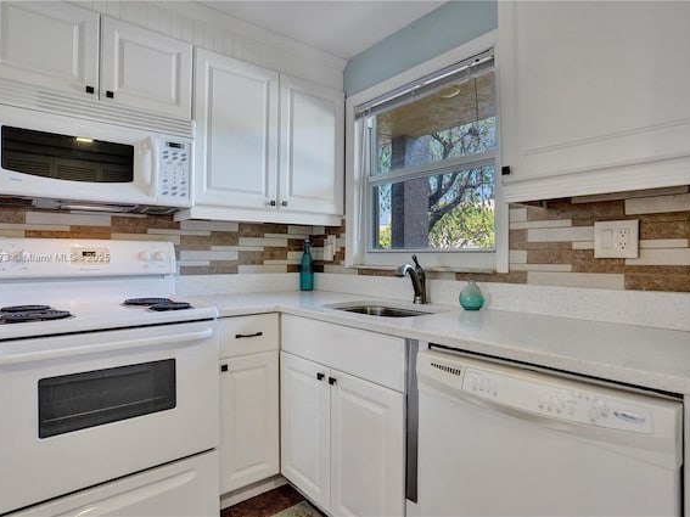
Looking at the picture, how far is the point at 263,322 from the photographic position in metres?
1.85

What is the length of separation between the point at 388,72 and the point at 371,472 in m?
1.90

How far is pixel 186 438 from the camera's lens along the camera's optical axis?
1.55 metres

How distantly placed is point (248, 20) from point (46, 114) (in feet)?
3.39

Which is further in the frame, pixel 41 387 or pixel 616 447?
pixel 41 387

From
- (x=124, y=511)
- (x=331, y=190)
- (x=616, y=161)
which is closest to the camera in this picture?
(x=616, y=161)

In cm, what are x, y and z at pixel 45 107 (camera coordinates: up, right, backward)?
(56, -112, -152)

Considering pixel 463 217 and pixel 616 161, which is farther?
pixel 463 217

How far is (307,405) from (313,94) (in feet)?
5.40

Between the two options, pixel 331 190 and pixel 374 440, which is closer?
pixel 374 440

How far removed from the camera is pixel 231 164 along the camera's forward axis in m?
2.01

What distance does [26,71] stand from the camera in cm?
150

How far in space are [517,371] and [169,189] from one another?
5.05 feet

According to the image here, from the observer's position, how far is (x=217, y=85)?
1.96 meters

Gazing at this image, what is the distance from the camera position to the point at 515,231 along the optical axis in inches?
65.1

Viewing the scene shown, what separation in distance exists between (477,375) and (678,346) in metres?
0.50

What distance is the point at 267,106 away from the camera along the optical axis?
212 centimetres

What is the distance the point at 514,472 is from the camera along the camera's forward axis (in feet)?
3.34

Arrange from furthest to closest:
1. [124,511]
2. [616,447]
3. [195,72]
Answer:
1. [195,72]
2. [124,511]
3. [616,447]

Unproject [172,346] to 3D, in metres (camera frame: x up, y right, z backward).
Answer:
(-0.33, -0.64, -1.52)

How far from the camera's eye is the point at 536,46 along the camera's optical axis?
50.7 inches

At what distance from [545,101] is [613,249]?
54cm

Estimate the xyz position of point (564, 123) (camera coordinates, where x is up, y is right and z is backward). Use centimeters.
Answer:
(40, 66, -123)
